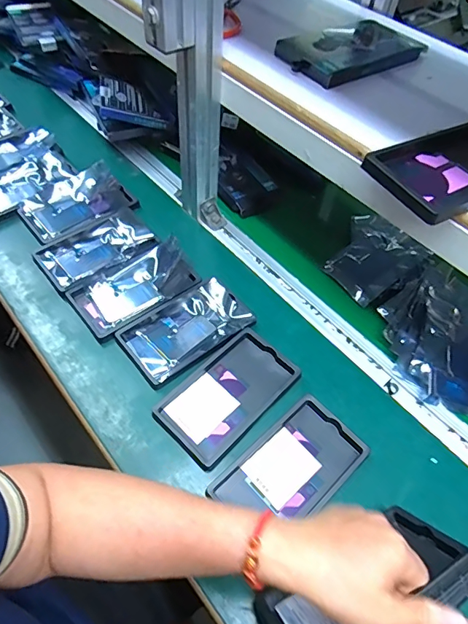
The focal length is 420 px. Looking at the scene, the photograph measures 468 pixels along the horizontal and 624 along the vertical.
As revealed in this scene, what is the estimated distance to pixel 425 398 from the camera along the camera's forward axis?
51.1cm

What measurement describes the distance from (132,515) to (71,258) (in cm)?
39.5

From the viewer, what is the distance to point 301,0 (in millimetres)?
682

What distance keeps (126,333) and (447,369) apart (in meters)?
0.401

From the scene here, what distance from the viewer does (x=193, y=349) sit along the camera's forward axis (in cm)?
52.6

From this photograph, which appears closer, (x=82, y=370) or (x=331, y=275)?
(x=82, y=370)

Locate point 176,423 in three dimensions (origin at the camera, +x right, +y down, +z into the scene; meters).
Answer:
(-0.065, 0.125, 0.474)

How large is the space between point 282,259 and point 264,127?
0.200 metres

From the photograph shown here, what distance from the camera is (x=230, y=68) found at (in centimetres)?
51.1

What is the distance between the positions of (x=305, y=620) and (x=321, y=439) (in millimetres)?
174

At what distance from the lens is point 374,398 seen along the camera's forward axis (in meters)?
0.518

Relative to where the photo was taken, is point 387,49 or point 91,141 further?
point 91,141

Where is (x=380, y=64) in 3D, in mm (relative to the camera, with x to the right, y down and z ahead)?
(179, -302, 517)

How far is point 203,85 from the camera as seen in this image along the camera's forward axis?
520 mm

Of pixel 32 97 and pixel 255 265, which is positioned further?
pixel 32 97

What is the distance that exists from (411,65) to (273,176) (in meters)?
0.264

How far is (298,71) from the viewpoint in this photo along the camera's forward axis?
0.499 m

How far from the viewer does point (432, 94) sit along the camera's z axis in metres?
0.527

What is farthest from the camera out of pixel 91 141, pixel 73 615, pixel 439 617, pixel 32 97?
pixel 32 97

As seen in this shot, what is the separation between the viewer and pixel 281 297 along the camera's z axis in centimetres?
61.3

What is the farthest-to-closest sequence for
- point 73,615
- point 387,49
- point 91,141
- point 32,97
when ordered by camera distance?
point 32,97 → point 91,141 → point 387,49 → point 73,615

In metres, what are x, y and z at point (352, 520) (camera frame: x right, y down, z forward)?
(0.091, 0.161, 0.327)

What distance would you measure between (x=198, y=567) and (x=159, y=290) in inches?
13.52
